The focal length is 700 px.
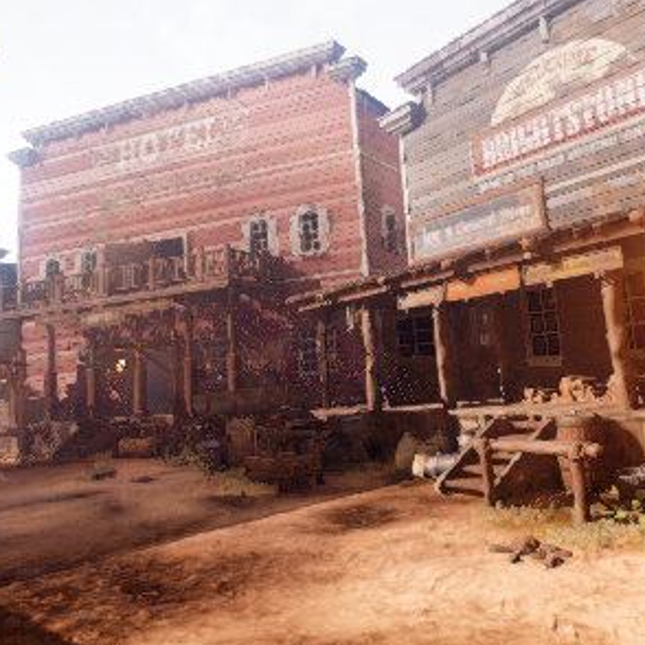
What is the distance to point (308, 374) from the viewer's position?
23393mm

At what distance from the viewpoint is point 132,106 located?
2748 centimetres

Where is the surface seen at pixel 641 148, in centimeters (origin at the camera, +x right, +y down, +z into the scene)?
(548, -299, 1127)

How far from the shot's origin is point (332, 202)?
23.2 meters

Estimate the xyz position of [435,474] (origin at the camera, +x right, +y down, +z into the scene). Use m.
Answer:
(1.91, 2.46, 11.82)

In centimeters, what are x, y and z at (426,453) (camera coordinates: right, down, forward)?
(185, 220, 1236)

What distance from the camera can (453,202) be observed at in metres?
15.6

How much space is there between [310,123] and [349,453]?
13.1 metres

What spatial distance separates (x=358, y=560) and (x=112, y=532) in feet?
14.6

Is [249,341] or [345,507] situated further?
[249,341]

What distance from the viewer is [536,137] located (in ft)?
43.7

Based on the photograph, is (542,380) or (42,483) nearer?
(542,380)

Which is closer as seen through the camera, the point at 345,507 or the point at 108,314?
the point at 345,507

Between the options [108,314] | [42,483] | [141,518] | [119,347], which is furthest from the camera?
[108,314]

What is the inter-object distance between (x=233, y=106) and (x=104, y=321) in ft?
28.9

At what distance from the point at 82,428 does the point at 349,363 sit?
858 cm

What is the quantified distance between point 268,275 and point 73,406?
8.76 metres

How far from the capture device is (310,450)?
1472 cm

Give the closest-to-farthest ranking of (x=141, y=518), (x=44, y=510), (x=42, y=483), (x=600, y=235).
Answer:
1. (x=600, y=235)
2. (x=141, y=518)
3. (x=44, y=510)
4. (x=42, y=483)

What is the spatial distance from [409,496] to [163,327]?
1748cm

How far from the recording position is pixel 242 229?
81.8 feet

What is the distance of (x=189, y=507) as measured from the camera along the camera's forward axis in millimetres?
11766

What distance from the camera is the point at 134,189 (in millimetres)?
27616
